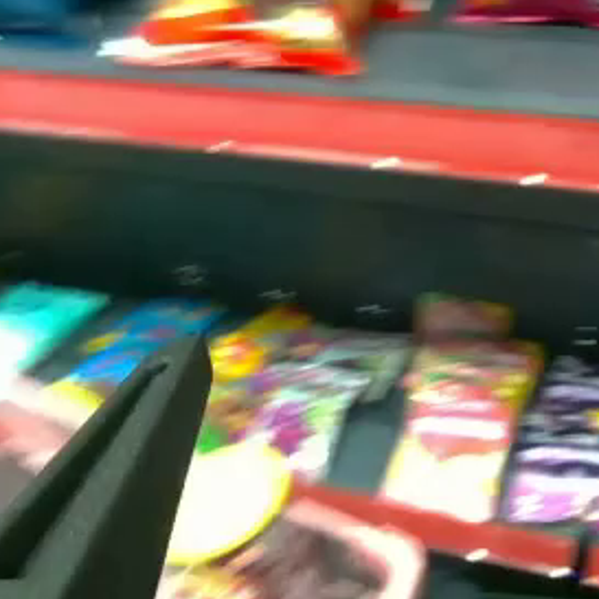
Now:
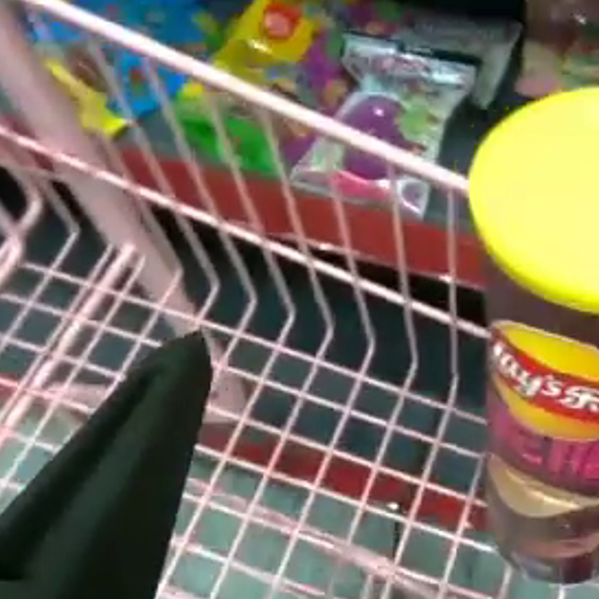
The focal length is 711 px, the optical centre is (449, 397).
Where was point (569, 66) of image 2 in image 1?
[441, 364]
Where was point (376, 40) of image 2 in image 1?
[306, 357]
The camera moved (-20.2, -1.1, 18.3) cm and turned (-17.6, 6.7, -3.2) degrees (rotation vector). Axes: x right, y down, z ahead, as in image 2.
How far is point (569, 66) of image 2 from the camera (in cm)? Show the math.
Match in image 1: (441, 364)
Lens distortion: small
Corrected for the turn = (441, 364) rotated by (17.6, -6.7, 3.2) degrees = (362, 130)
Disparity in x = 362 − 569 = -207 px
Pixels from centre = 362 − 449 = -87 px
Depth = (focal length × move right − pixels from centre × move ahead) ÷ disparity = (711 × (-20.2) − (-87) × 18.3) ÷ (-207) = (-14362.2 − (-1592.1)) ÷ (-207) = -12770.1 ÷ (-207) = 61.7 cm
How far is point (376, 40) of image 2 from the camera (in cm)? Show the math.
Match in image 1: (306, 357)
Lens distortion: small
Corrected for the turn = (306, 357) rotated by (17.6, -6.7, 3.2) degrees = (212, 110)
Disparity in x = 212 − 376 = -164 px
Pixels from centre = 212 − 449 = -237 px
Depth = (focal length × move right − pixels from centre × move ahead) ÷ disparity = (711 × (-20.2) − (-237) × 18.3) ÷ (-164) = (-14362.2 − (-4337.1)) ÷ (-164) = -10025.1 ÷ (-164) = 61.1 cm
